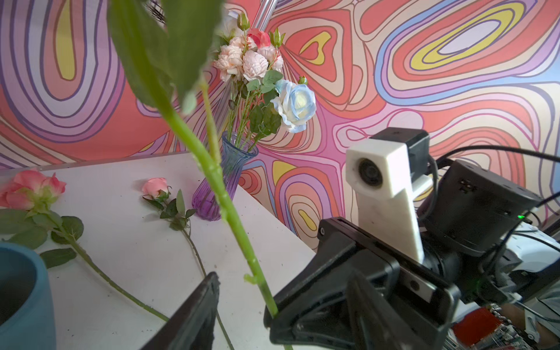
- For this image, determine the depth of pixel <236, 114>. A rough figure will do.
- Its depth is about 50 cm.
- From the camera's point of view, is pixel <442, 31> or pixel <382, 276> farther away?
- Farther: pixel <442, 31>
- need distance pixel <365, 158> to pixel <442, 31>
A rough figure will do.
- Approximately 65 cm.
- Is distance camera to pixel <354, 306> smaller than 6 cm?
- no
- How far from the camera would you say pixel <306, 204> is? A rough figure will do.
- I'd say 75 cm.
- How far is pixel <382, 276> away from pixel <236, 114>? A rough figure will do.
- Just about 46 cm.
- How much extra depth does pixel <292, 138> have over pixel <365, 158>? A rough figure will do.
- Looks like 60 cm.
